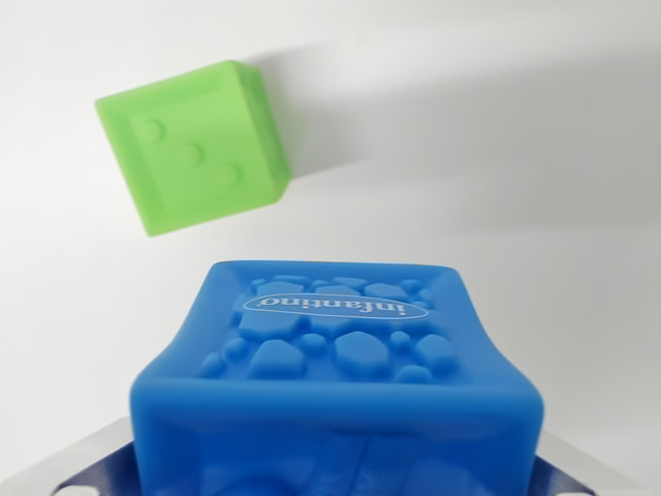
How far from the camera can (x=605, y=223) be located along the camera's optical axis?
26.0cm

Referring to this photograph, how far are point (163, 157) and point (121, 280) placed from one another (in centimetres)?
9.7

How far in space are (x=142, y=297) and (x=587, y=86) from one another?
0.788 feet

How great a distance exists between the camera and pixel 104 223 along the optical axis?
0.860 ft

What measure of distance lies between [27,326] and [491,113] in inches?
10.22

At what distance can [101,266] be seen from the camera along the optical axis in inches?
10.57

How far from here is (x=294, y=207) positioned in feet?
0.849

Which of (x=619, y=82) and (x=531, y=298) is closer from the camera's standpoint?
(x=619, y=82)

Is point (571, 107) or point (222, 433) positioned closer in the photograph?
point (222, 433)

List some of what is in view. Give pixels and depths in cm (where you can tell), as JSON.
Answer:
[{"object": "white bench", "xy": [538, 134], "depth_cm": 24.8}, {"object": "green cube", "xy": [193, 147], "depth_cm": 20.0}, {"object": "blue cube", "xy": [336, 382]}]

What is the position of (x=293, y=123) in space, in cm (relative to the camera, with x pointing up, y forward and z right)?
(6.0, 24.7, -2.1)

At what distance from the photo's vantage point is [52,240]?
265mm

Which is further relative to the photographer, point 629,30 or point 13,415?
point 13,415

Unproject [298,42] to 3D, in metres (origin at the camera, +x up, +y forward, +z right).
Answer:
(0.093, 0.237, -0.018)

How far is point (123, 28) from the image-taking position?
0.776 ft

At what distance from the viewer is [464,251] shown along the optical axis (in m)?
0.265

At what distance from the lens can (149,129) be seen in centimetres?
19.9

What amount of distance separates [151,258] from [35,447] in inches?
5.39
